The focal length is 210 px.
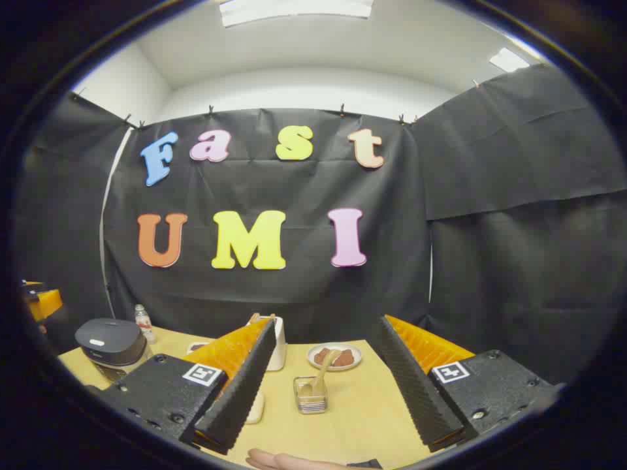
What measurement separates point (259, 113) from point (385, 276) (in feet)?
4.104

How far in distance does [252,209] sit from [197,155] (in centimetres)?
48.6

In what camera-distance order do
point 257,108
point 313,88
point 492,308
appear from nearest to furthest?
point 492,308 → point 257,108 → point 313,88

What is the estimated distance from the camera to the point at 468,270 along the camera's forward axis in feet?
2.421

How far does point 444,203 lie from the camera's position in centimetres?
89.7

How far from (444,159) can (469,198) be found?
0.297m

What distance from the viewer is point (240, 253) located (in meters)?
0.930

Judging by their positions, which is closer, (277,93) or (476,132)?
(476,132)

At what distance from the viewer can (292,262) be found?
95.6cm

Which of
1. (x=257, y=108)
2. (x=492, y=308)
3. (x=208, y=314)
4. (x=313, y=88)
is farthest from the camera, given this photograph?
(x=313, y=88)

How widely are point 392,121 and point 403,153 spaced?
30.5cm

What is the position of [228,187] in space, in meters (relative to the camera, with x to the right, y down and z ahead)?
(-0.421, -0.271, 0.955)

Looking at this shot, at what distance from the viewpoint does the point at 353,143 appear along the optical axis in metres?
1.070

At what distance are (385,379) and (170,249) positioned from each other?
3.598 ft

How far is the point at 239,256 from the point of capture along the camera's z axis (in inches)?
36.49

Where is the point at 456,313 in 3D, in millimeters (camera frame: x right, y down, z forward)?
(679, 421, 758)

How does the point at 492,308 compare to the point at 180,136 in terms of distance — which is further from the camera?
the point at 180,136

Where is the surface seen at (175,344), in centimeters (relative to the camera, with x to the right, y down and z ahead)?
(-60.3, 52.6, 63.3)

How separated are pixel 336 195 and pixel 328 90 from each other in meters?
1.011

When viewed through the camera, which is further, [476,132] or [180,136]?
[180,136]

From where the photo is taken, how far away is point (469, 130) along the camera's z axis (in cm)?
67.0

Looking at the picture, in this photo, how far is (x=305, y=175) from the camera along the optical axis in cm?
102.4

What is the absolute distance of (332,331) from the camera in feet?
3.019
